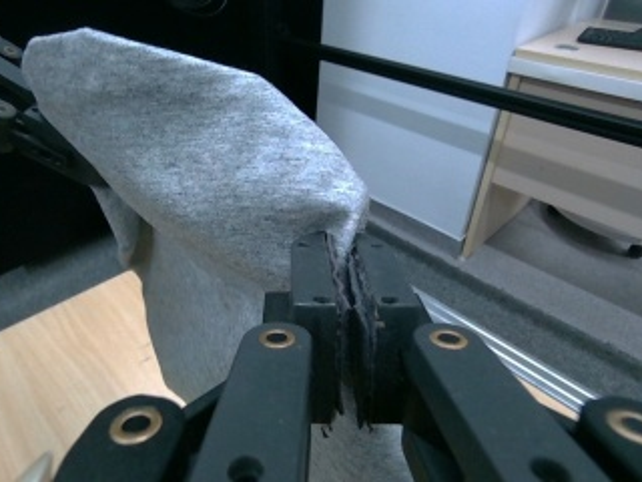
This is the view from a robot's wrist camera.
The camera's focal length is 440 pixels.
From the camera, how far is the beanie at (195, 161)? 11.7 cm
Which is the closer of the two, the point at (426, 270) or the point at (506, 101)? the point at (506, 101)
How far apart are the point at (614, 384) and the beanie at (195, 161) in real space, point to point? 143.9 cm
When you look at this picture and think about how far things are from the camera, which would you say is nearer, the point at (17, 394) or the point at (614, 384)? the point at (17, 394)
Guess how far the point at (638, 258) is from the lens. 166.5 cm
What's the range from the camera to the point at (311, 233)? 10.9 cm
